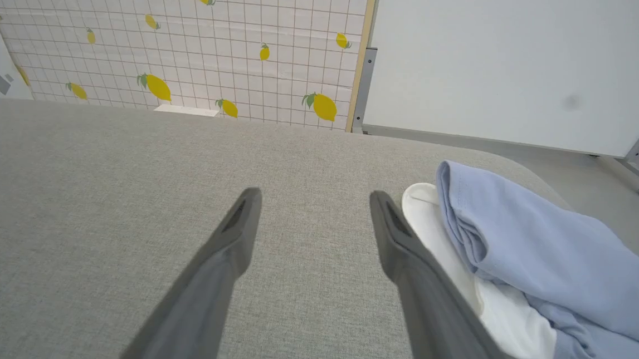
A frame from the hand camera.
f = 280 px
Which is farther away in this picture, pixel 512,26 or pixel 574,253? pixel 512,26
Which is closer: pixel 408,55, pixel 249,171? pixel 249,171
Estimate how far from the lens pixel 479,96 is. (Unit: centimeters) A rough figure will do. 102 centimetres
